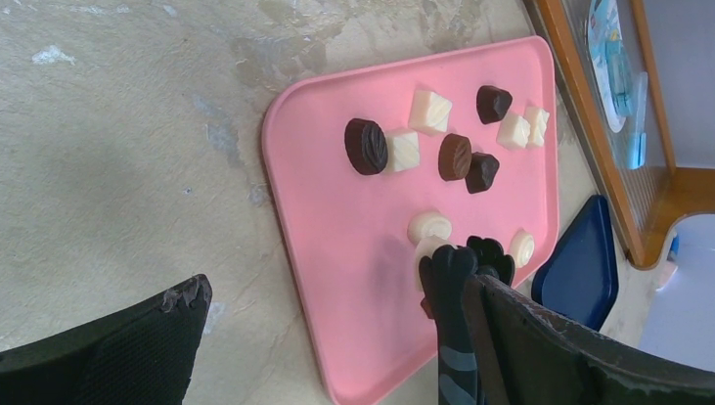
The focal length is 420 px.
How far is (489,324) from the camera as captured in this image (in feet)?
0.45

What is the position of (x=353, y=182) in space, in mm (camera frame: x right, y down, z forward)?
(-2, -12, 266)

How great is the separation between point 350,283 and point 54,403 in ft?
0.68

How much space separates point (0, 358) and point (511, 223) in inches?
14.97

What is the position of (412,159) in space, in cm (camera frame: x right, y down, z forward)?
(3.6, -2.8, 27.5)

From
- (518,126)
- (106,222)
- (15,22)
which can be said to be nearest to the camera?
(15,22)

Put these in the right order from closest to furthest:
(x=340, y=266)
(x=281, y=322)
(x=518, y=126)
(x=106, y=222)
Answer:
(x=106, y=222)
(x=281, y=322)
(x=340, y=266)
(x=518, y=126)

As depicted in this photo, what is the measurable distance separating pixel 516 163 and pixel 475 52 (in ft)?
0.38

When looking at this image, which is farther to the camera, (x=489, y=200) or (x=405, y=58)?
(x=489, y=200)

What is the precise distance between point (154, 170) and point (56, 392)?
0.440ft

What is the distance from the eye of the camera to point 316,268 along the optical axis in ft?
0.84

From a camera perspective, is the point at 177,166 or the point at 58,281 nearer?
the point at 58,281

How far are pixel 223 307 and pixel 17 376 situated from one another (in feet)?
0.52

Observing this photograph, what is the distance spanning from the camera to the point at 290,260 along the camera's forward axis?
0.808 feet

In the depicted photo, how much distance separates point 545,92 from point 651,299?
60.3 cm

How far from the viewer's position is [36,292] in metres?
0.17

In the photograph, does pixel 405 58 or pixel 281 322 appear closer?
pixel 281 322

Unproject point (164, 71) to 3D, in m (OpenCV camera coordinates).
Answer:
(-0.087, -0.059, 0.192)

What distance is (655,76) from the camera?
0.55 metres

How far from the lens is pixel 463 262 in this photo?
0.760ft

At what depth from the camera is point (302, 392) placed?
263mm

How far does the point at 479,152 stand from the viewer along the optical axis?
348 millimetres

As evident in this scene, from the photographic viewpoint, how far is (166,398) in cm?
11.4
